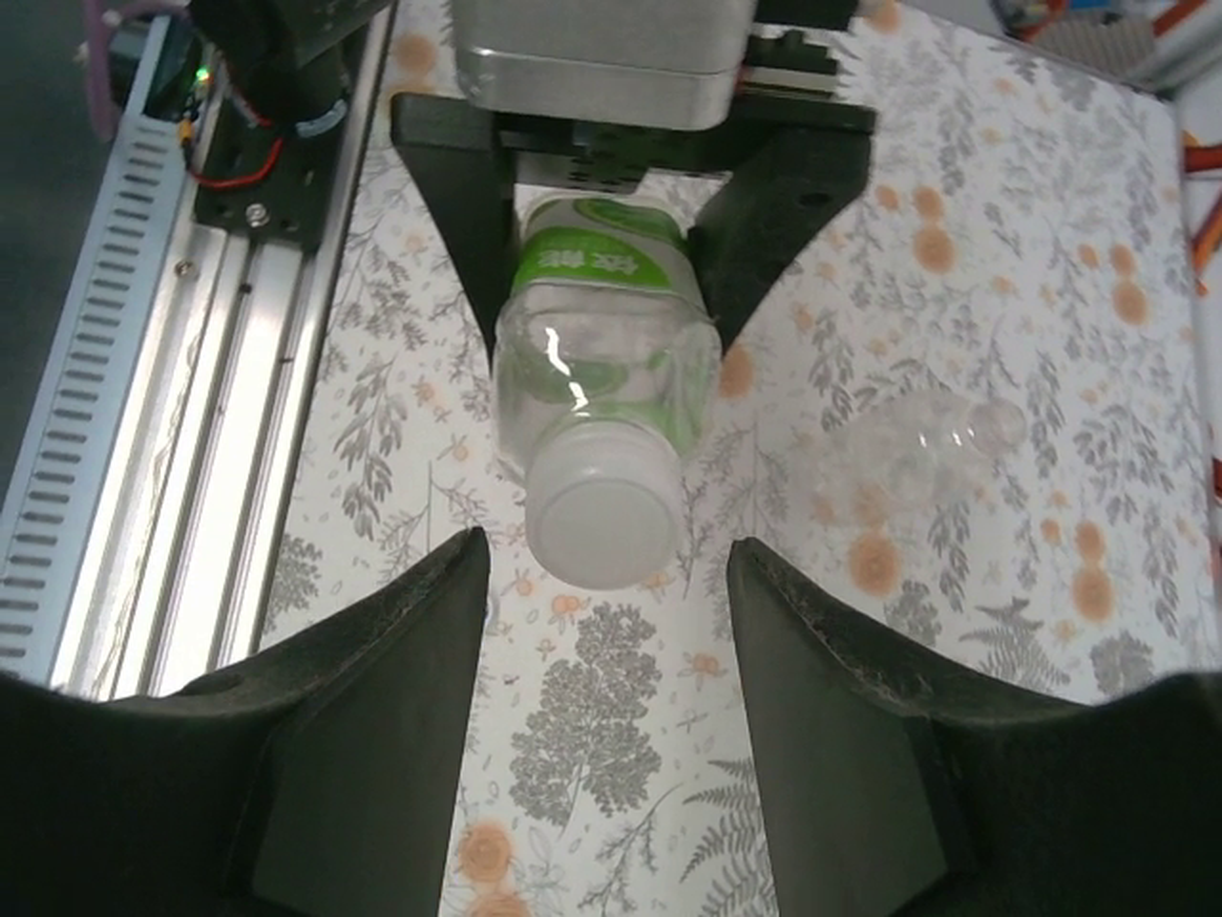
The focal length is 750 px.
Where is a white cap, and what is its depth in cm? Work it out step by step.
Location: (604, 486)
Edges: (603, 421), (603, 589)
Span in the image = 589 - 421 = 168 px
Actual span: about 3.4 cm
Depth = focal length * actual span / span in the image = 750 * 3.4 / 168 = 15.2 cm
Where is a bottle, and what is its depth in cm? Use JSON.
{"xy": [608, 348], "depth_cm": 16.9}
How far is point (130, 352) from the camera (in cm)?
41.1
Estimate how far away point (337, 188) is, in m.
0.463
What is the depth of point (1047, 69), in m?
0.681
